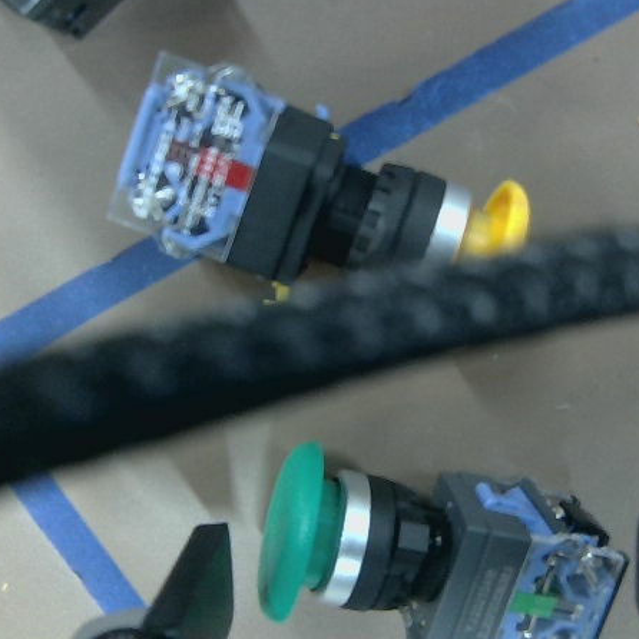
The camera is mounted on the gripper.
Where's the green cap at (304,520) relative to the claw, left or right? Left.
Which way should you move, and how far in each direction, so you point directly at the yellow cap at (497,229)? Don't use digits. Zero inches right, three inches up.
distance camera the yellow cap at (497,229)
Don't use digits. Five inches.
